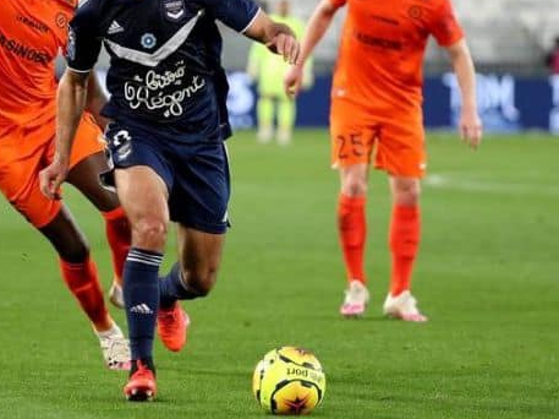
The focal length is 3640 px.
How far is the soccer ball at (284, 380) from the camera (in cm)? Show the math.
Opposite edges: (251, 380), (326, 380)
Actual span ≈ 28.7 cm
Span in pixels = 326 - 251 = 75 px
Depth = focal length × actual span / span in pixels = 3640 × 28.7 / 75 = 1392.9 cm
